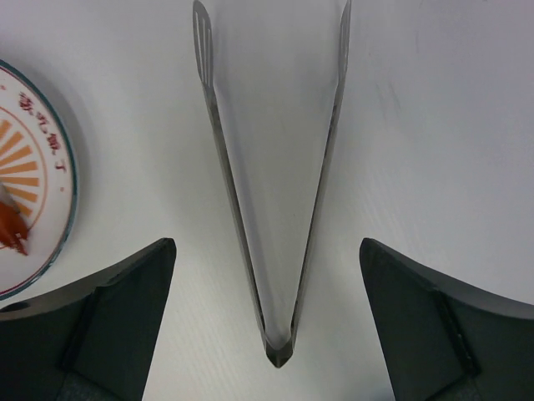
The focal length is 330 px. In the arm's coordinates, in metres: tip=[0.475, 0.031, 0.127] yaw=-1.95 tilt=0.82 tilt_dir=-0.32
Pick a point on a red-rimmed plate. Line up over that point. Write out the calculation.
Red-rimmed plate: pixel (37, 163)
Going straight down, the gripper lands at: (277, 221)
Gap right in the image ~ -0.190 m
Gap up in the image ~ 0.048 m
Image right, in the arm's axes = (cos(yaw), sin(yaw)) = (cos(-1.95), sin(-1.95)) = (-0.370, -0.929)
Image up, in the arm's axes = (-sin(yaw), cos(yaw)) = (0.929, -0.370)
Move = gap right * image right + gap up * image up = -0.190 * (-0.370, -0.929) + 0.048 * (0.929, -0.370) = (0.115, 0.159) m
New position = tip + move = (0.475, 0.031) + (0.115, 0.159) = (0.590, 0.190) m
Distance to move = sqrt(0.115**2 + 0.159**2) = 0.196 m
Lined up before moving (within 0.02 m)? 0.196 >= 0.02, so no
